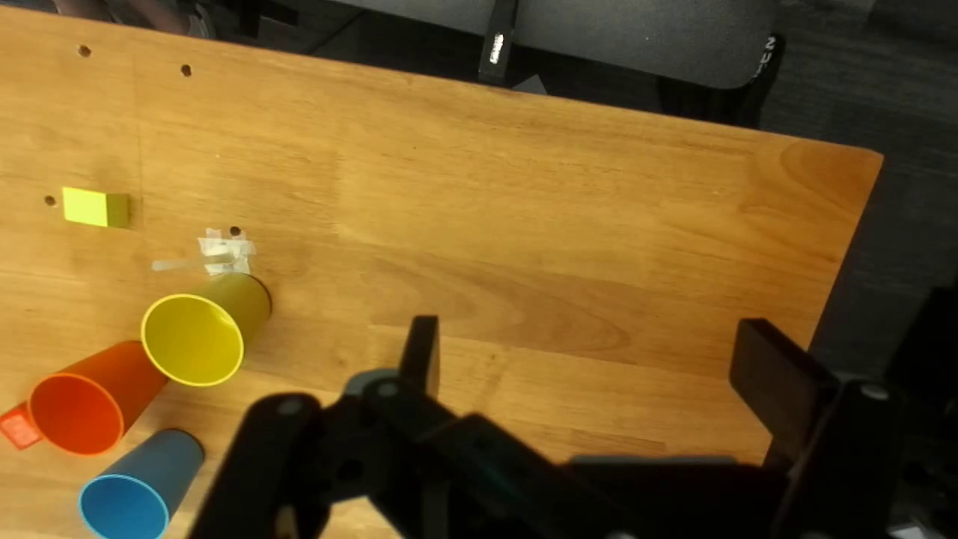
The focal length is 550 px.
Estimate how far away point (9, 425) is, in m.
0.514
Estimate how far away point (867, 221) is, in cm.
119.4
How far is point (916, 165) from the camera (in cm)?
115.1
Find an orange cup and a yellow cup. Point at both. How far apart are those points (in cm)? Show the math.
Orange cup: pixel (87, 401), depth ≈ 48.6 cm
Yellow cup: pixel (200, 326), depth ≈ 47.9 cm
Gap across the image ≈ 12.3 cm
Depth gap = 48.6 - 47.9 = 0.7 cm
Straight-line distance = sqrt(gap across the image^2 + depth gap^2) = sqrt(12.3^2 + 0.7^2) = 12.3 cm
